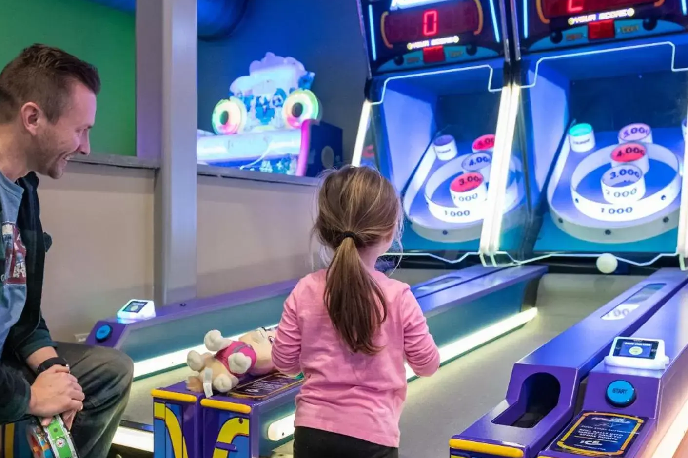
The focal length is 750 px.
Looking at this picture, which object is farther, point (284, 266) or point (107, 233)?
point (284, 266)

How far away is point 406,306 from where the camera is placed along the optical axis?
5.14 feet

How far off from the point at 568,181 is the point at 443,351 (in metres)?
1.53

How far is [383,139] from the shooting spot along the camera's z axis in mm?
4266

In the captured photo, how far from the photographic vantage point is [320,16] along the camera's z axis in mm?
5974

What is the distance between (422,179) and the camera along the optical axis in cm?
428

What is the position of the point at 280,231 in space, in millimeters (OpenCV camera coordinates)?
(-333, 12, 3912)

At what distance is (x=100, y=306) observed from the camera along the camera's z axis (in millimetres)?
2818

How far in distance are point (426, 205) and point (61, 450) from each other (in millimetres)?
2931

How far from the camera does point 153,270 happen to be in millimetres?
3078

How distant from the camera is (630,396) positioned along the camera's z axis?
169 cm

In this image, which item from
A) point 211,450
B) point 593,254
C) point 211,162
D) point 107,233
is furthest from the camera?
point 211,162

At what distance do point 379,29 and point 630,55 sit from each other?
1.30 meters

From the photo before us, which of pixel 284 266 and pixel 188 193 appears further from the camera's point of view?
pixel 284 266

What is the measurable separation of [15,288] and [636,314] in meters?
1.91

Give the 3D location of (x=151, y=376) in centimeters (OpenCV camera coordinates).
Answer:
(-68, 52, 263)

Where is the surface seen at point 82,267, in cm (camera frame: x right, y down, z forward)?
(-97, 14, 275)

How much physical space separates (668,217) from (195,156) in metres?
2.16

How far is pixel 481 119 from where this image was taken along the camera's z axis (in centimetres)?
435

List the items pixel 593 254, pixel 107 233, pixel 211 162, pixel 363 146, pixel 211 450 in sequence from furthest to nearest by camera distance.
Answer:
pixel 211 162
pixel 363 146
pixel 593 254
pixel 107 233
pixel 211 450

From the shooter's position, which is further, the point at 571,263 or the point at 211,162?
the point at 211,162

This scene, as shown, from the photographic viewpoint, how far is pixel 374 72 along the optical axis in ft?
14.1

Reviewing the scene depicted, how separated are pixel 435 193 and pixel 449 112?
59cm
